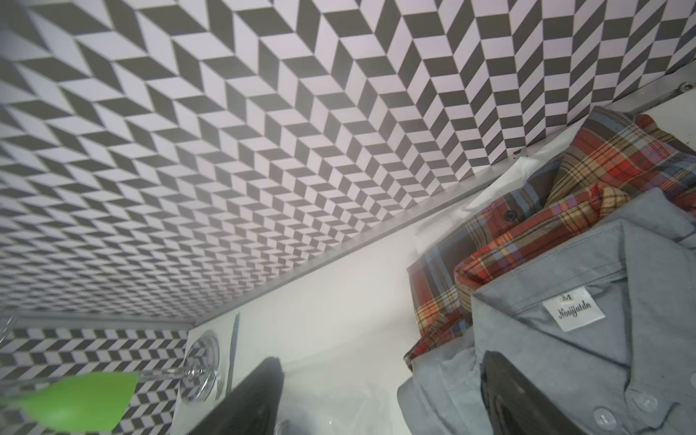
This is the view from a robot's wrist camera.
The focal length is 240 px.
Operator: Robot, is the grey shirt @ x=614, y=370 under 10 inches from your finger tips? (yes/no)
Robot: yes
